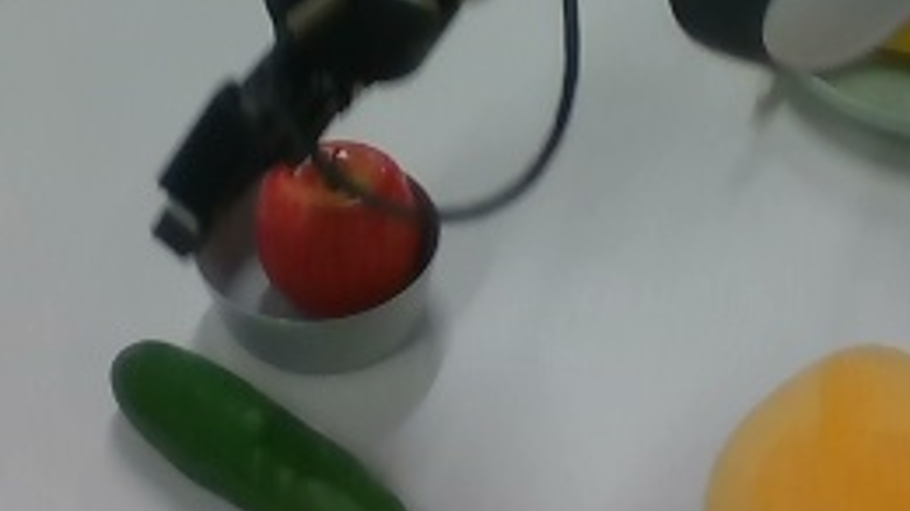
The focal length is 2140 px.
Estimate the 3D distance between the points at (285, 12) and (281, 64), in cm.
2.2
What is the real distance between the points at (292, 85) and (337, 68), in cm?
2.1
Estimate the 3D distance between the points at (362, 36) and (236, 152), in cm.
6.6
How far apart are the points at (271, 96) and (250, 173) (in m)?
0.041
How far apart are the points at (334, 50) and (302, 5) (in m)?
0.021
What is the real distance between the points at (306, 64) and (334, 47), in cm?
1.6
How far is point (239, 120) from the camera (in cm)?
82.1
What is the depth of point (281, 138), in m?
0.872
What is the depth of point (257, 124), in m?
0.820
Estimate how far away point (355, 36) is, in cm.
82.0
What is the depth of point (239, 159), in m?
0.825
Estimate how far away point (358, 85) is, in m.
0.836
